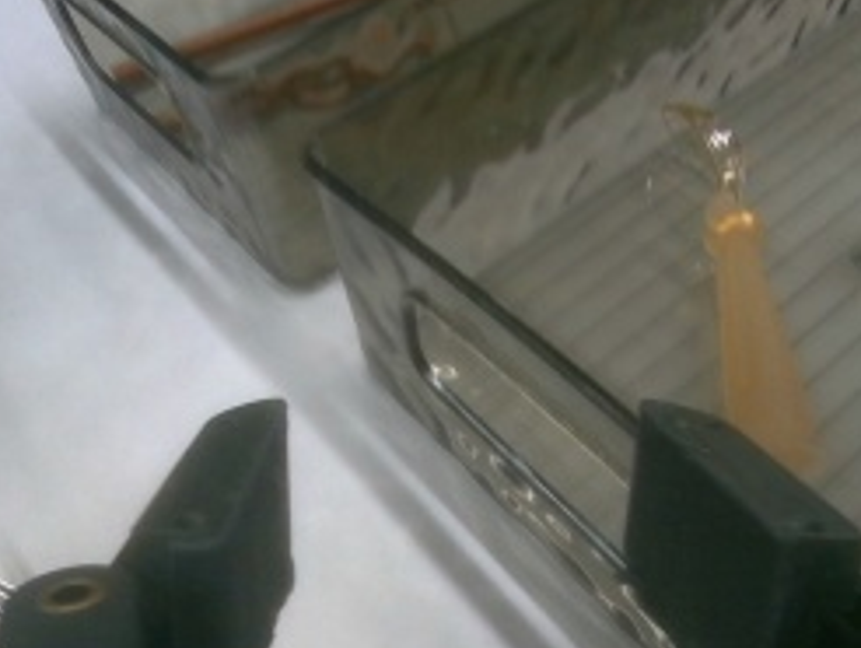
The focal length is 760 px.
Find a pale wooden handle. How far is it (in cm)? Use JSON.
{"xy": [764, 397], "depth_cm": 19.2}
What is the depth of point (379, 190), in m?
0.18
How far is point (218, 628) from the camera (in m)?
0.07
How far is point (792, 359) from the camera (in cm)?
20.0
